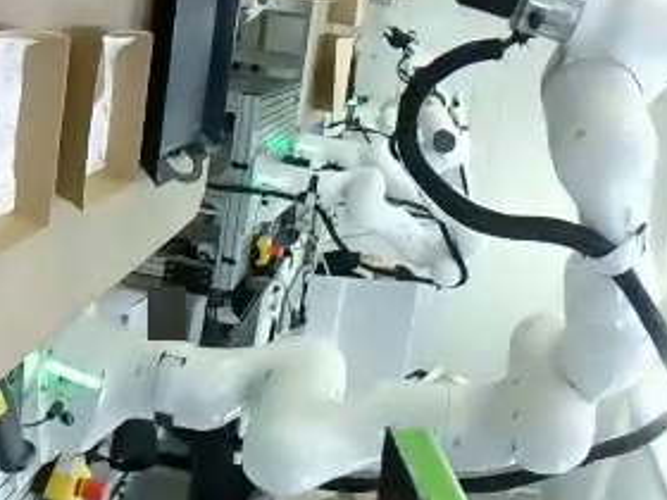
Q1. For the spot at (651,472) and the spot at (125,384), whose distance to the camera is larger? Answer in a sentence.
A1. Of the spot at (651,472) and the spot at (125,384), the one sitting further away is the spot at (651,472).

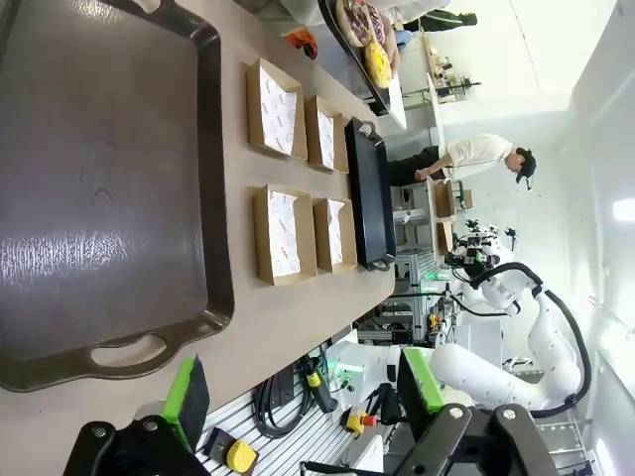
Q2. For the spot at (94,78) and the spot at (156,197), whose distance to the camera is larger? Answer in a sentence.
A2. Of the spot at (94,78) and the spot at (156,197), the one sitting further away is the spot at (156,197).

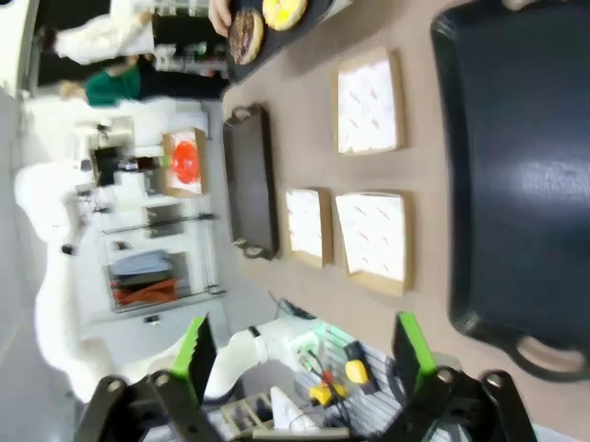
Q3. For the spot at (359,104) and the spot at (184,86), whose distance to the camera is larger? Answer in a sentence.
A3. Of the spot at (359,104) and the spot at (184,86), the one sitting further away is the spot at (184,86).

